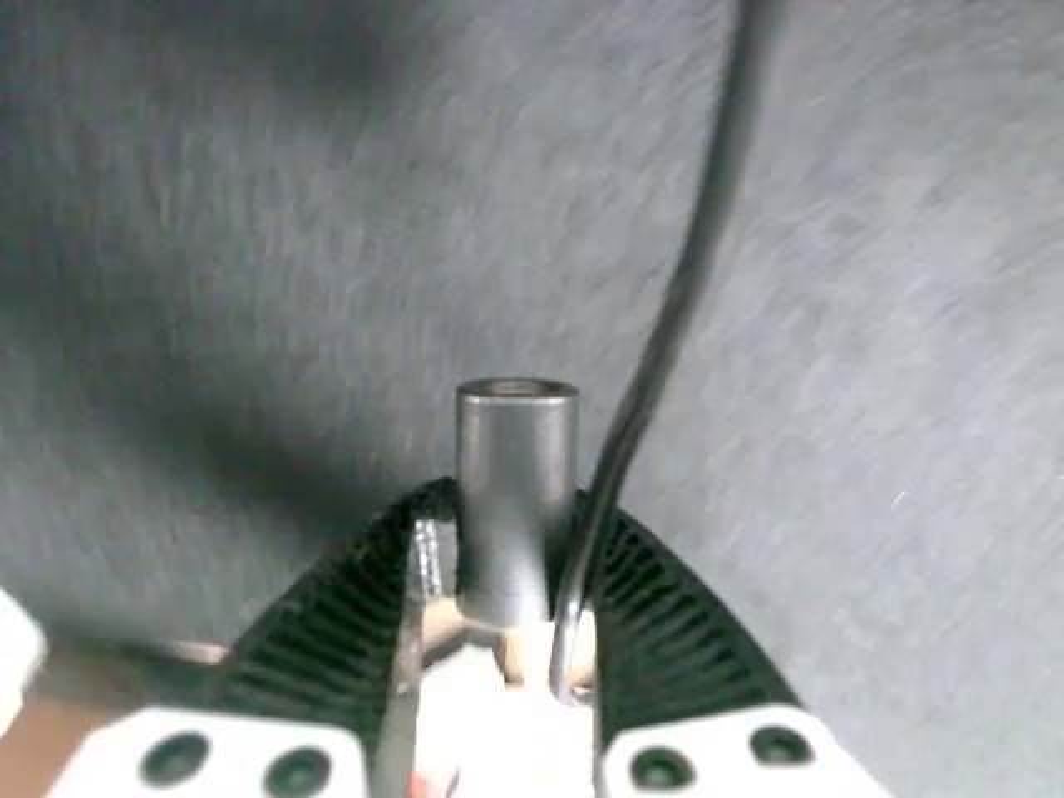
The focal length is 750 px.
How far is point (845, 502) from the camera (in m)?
0.222
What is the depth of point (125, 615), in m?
0.260
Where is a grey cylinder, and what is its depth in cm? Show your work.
Location: (516, 423)
Edges: (458, 503), (572, 503)
Apparent size = 572 - 458 = 114 px
True size ~ 1.7 cm
Depth = focal length * true size / apparent size = 750 * 1.7 / 114 = 11.2 cm
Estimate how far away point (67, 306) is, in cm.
19.6
